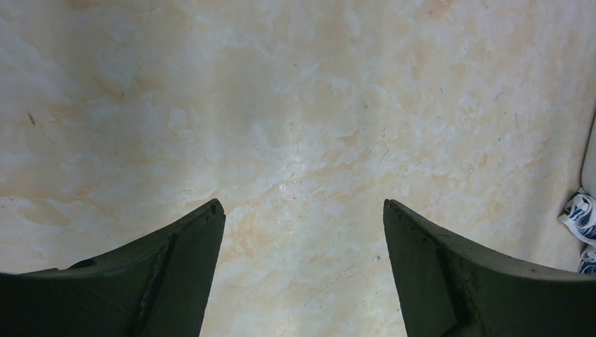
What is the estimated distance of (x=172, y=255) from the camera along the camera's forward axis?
9.0 centimetres

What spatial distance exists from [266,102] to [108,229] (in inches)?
6.27

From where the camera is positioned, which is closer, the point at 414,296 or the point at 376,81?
the point at 414,296

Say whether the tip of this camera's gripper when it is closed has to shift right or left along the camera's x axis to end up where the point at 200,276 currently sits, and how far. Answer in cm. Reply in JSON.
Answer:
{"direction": "left", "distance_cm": 3.9}

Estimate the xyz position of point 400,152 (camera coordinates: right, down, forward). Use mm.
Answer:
(108, -17, 334)

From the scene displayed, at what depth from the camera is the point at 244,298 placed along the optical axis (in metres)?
0.289

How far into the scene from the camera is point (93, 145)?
8.43 inches

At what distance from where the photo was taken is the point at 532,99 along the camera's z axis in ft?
1.360

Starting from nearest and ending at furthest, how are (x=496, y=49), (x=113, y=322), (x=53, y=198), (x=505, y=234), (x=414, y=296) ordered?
(x=113, y=322) → (x=414, y=296) → (x=53, y=198) → (x=496, y=49) → (x=505, y=234)

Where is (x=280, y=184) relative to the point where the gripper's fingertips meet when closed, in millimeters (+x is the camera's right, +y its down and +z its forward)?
(-21, -5, 132)

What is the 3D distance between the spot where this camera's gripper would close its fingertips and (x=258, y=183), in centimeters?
12.9

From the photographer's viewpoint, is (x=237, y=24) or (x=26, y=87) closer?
(x=26, y=87)

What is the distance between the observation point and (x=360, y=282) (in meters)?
0.348

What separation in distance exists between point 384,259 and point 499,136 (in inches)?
8.98

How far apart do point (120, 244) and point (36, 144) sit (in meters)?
0.090

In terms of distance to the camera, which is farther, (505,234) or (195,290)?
(505,234)

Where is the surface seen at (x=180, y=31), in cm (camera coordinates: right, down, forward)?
(-9.1, -10.1, 22.3)

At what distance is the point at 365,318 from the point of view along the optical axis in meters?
0.365

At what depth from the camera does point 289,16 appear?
255 mm

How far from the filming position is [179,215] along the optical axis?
0.249 metres

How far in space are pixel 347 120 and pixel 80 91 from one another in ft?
0.711

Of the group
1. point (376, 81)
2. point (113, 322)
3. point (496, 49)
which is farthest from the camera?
point (496, 49)

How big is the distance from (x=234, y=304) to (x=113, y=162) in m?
0.166

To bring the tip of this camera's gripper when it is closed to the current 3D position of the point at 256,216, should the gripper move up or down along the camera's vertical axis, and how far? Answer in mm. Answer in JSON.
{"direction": "down", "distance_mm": 25}

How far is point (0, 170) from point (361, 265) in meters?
0.321

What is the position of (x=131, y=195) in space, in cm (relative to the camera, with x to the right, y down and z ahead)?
(-13.1, 2.1, 23.1)

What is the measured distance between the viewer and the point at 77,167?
0.699ft
